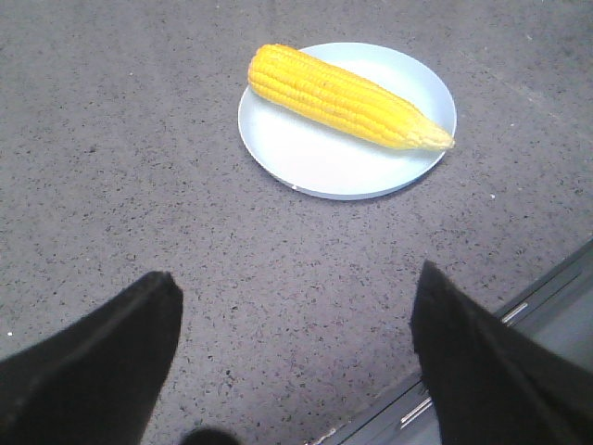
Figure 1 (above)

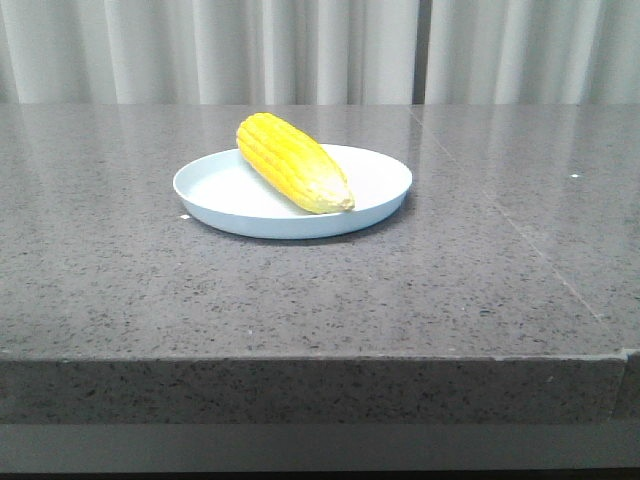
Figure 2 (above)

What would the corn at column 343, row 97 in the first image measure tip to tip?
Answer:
about 17.9 cm
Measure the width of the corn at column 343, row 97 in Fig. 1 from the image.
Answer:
about 4.5 cm
